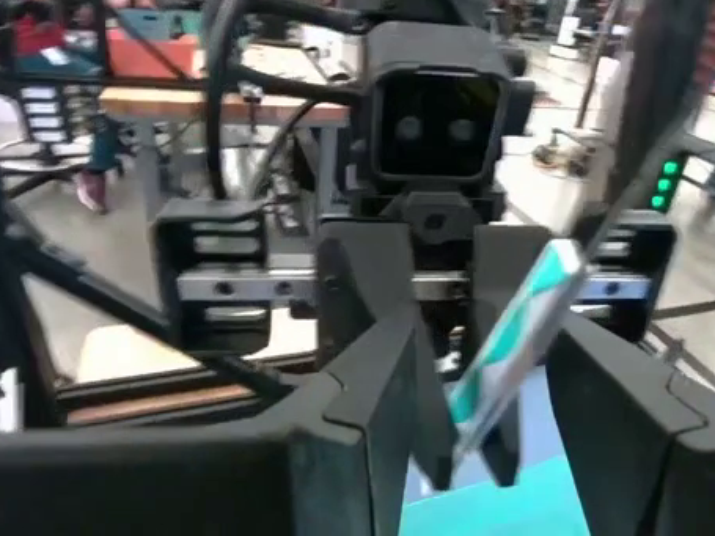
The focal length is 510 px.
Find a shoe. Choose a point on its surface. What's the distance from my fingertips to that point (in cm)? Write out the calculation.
Where the fingertips would meet: at (480, 342), depth: about 10.9 cm
Shoe: at (91, 181), depth: about 244.6 cm
Ahead = object depth - fingertip depth = 244.6 - 10.9 = 233.7 cm
Right of the fingertips: about -164.0 cm
Down from the fingertips: about -37.0 cm
Total distance = sqrt(ahead^2 + right^2 + down^2) = sqrt(233.7^2 + (-164.0)^2 + (-37.0)^2) = 287.9 cm
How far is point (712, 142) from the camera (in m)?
3.67
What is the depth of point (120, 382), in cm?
54.2
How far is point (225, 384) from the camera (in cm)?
58.4
